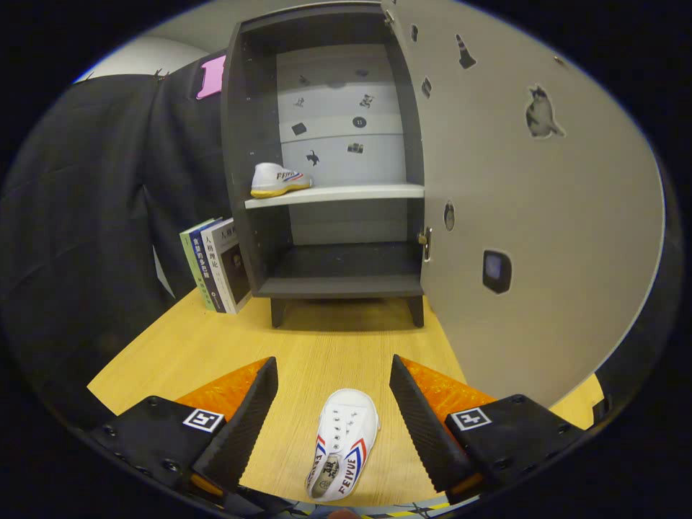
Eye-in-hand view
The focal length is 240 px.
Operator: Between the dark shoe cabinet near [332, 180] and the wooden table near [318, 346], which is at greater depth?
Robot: The dark shoe cabinet.
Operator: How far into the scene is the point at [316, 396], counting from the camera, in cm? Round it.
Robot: 30 cm.
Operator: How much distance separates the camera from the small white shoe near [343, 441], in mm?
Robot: 194 mm.
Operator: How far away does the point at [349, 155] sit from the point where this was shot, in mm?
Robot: 595 mm.
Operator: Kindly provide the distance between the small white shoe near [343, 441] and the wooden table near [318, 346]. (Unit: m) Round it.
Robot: 0.23 m.
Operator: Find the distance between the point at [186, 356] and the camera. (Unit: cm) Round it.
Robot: 37 cm.
